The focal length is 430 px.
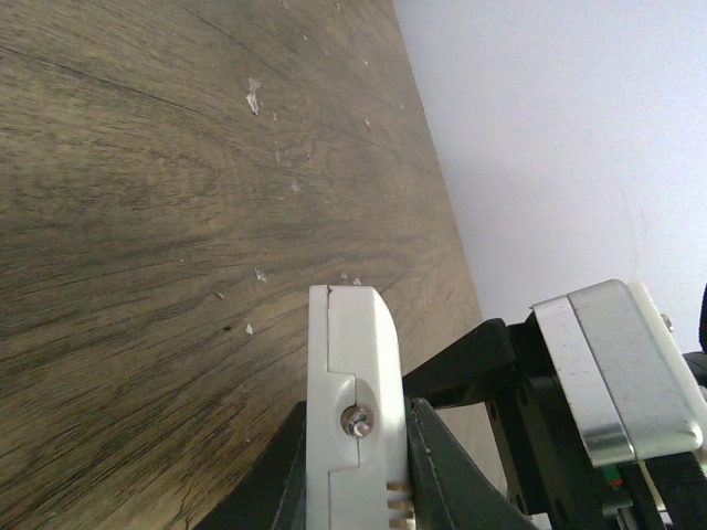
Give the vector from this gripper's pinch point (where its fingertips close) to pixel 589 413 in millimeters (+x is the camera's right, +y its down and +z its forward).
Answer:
(52, -2, 2)

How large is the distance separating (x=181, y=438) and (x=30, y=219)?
2.59 inches

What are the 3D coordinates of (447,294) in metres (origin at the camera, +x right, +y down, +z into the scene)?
(0.100, 0.028, 0.480)

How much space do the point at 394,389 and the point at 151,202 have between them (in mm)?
92

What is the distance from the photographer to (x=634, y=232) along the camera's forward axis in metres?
0.62

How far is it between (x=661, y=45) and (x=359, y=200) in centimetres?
56.3

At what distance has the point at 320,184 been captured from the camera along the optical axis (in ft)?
0.80

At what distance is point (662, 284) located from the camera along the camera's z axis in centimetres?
62.3

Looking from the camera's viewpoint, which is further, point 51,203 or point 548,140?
point 548,140

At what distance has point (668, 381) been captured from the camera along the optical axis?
0.306ft

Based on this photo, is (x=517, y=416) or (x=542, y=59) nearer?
(x=517, y=416)

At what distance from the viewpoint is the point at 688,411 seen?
0.09 m

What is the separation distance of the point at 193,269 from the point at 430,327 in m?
0.27

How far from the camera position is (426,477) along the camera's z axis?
0.07m

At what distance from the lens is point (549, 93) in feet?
2.08

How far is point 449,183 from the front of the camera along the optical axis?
69.8cm

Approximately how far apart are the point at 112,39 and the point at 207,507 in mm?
140

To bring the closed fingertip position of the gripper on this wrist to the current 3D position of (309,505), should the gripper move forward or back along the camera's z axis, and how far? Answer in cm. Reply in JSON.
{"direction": "back", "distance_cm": 2.6}

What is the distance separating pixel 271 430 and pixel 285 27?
0.736ft

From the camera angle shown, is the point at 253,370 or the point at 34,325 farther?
the point at 253,370

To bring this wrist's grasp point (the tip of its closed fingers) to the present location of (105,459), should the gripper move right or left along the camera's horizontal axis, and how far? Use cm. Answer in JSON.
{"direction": "left", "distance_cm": 5.7}

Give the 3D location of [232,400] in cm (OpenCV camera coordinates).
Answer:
(-4.0, 4.2, 13.8)

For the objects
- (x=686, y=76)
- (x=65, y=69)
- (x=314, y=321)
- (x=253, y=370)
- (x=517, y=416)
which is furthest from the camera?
(x=686, y=76)

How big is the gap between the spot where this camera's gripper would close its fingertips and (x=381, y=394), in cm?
2.2

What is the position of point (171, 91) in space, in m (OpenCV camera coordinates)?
(-0.064, -0.061, 0.148)

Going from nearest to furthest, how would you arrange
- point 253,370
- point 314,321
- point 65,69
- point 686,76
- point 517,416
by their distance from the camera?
1. point 314,321
2. point 65,69
3. point 253,370
4. point 517,416
5. point 686,76

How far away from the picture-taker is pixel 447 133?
687 mm
